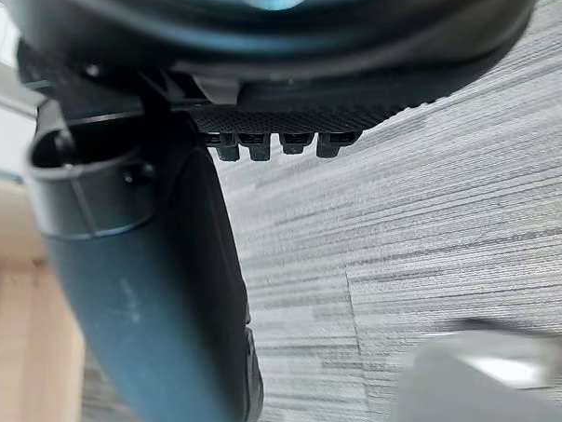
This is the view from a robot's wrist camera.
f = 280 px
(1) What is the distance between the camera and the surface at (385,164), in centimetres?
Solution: 62.1 centimetres
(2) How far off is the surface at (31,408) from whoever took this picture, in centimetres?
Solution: 93.0 centimetres
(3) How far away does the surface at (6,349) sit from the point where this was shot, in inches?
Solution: 34.6 inches
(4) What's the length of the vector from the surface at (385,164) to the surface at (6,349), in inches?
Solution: 49.3 inches
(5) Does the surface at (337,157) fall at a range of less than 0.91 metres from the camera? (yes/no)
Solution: yes
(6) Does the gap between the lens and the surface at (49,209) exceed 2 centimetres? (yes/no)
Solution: yes
